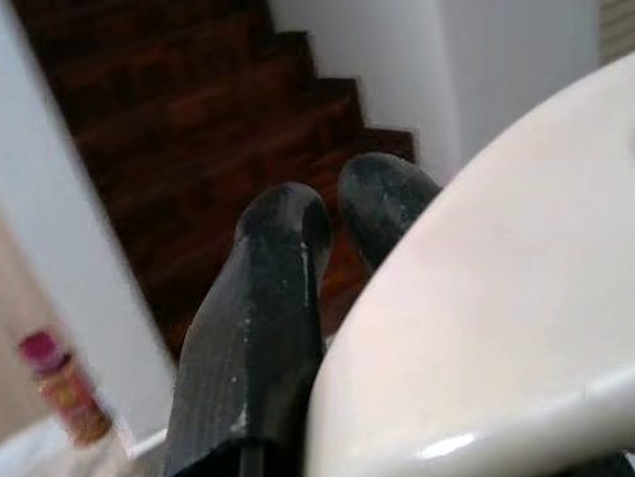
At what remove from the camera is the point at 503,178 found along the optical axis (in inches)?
3.86

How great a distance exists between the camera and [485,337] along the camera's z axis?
0.261 ft

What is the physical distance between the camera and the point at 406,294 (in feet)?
0.32

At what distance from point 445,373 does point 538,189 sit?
3.6 cm

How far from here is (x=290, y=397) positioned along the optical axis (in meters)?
0.10

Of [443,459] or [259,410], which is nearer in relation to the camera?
[443,459]

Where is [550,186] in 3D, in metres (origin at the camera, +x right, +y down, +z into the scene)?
(0.039, -0.009, 0.089)

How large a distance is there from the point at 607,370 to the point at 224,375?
0.07m

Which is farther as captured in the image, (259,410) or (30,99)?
(30,99)

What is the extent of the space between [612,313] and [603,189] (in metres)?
0.02

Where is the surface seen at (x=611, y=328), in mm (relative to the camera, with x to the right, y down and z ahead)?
(36, 11, 67)

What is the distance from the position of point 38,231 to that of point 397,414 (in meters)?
0.94

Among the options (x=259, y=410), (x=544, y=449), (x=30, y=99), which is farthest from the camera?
(x=30, y=99)

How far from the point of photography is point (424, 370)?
83 millimetres

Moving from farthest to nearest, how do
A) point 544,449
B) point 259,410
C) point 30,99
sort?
1. point 30,99
2. point 259,410
3. point 544,449

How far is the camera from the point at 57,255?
0.90 metres

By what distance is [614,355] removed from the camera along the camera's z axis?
2.54 inches

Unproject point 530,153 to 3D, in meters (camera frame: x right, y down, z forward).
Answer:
(0.039, -0.016, 0.097)

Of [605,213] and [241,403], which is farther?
[241,403]

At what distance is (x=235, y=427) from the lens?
0.10m

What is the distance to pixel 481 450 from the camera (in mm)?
71

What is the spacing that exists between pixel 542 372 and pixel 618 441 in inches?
0.42
